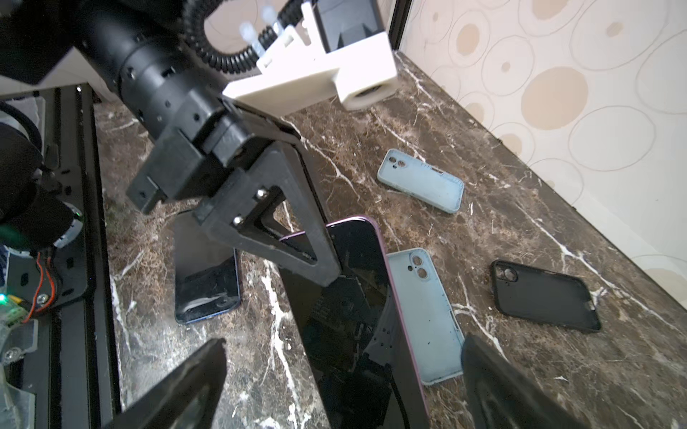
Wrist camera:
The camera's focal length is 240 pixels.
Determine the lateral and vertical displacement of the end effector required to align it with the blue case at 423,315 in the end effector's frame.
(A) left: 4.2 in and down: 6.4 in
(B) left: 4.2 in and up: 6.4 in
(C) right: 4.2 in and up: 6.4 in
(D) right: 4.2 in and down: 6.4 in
D

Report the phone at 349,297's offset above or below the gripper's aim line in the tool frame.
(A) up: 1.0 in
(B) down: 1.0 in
B

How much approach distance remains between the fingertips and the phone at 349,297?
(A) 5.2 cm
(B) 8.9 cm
A

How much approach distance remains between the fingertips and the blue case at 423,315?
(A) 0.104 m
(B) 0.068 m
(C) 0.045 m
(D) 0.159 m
D

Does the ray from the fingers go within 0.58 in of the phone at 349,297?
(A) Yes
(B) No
B

